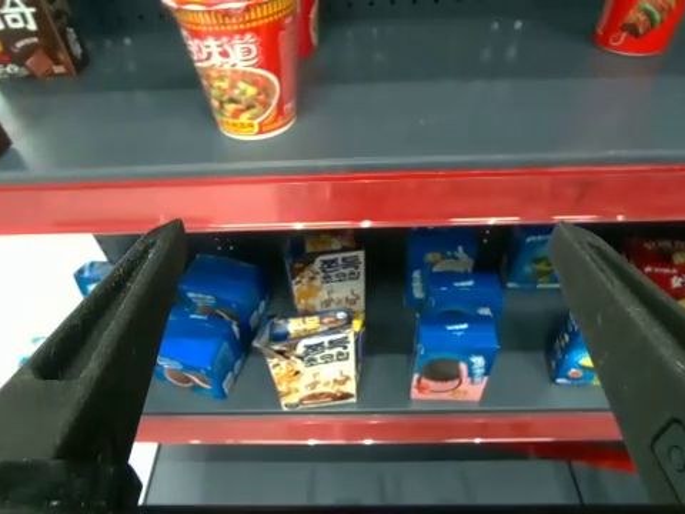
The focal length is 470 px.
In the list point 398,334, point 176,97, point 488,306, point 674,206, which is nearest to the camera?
point 674,206

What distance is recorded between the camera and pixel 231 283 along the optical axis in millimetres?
699

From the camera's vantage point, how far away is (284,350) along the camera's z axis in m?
0.544

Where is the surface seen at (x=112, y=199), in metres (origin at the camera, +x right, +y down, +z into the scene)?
(-0.171, -0.043, 0.347)

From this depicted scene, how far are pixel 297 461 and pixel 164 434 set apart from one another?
39.1 centimetres

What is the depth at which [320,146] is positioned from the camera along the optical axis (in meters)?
0.356

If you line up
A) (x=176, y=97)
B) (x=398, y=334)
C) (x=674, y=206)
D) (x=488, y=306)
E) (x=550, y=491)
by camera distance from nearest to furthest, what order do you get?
(x=674, y=206) → (x=176, y=97) → (x=488, y=306) → (x=398, y=334) → (x=550, y=491)

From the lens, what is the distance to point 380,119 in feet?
1.249

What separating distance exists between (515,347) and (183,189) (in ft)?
1.770

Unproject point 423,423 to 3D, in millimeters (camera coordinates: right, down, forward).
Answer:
(107, 225, 644)

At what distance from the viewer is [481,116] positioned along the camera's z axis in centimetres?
37.9

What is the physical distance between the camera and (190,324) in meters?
0.644

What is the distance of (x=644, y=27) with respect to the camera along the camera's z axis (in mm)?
427

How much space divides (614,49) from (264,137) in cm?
33.8

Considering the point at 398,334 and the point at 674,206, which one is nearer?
the point at 674,206

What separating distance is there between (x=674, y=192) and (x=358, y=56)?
0.290 metres

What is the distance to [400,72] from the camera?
1.433 feet

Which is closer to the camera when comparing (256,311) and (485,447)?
(256,311)

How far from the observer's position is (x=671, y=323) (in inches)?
3.65

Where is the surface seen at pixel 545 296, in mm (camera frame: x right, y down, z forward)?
(316, 62, 753)

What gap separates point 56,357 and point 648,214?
1.236 feet

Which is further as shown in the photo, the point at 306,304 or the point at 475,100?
the point at 306,304

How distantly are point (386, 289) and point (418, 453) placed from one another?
0.414 m
